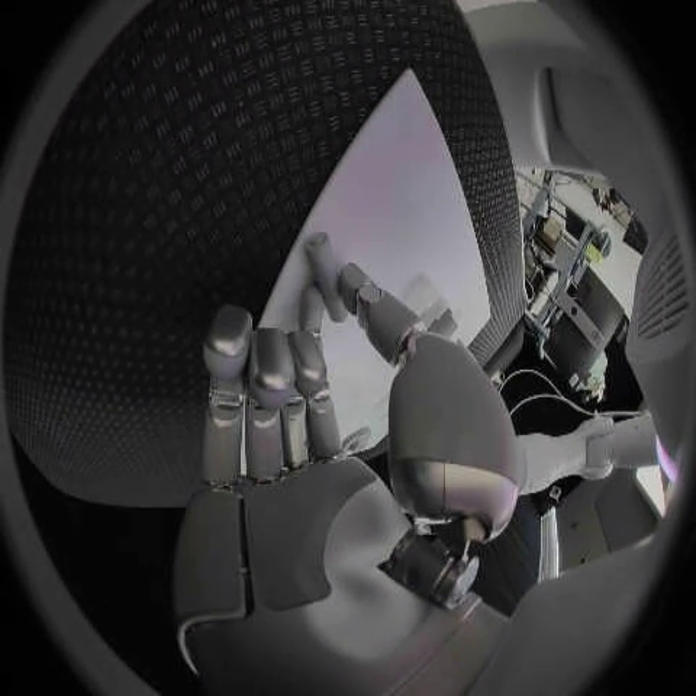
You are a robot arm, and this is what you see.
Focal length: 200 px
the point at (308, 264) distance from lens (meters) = 0.114
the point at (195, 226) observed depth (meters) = 0.075
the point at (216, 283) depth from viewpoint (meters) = 0.098
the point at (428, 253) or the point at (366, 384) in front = point at (428, 253)
